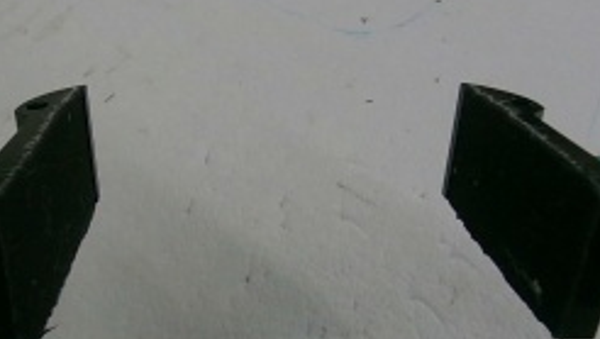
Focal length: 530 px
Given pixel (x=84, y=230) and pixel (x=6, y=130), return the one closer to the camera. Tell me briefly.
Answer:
Pixel (x=84, y=230) and pixel (x=6, y=130) differ in depth, and the closer of them is pixel (x=84, y=230).
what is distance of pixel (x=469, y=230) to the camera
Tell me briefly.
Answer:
The camera sees pixel (x=469, y=230) at a depth of 10.7cm.
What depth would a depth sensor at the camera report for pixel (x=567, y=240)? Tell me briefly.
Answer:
Along the camera's viewing axis, pixel (x=567, y=240) is 8.4cm out.
